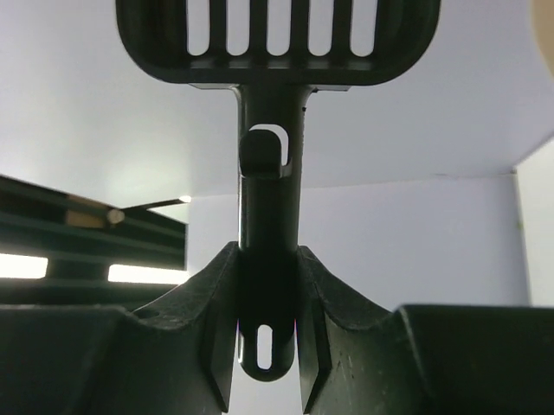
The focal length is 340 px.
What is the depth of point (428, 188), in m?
0.946
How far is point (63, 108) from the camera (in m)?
0.560
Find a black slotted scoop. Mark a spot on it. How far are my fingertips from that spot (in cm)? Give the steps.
Where the fingertips would meet: at (268, 249), depth ≈ 14.9 cm
Black slotted scoop: at (272, 86), depth ≈ 11.4 cm
Forward = object depth - fingertip depth = 11.4 - 14.9 = -3.5 cm
Right of the fingertips ≈ 0.2 cm
Down from the fingertips ≈ -5.9 cm
Total distance = sqrt(forward^2 + right^2 + down^2) = sqrt((-3.5)^2 + 0.2^2 + (-5.9)^2) = 6.9 cm
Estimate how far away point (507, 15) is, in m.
0.359
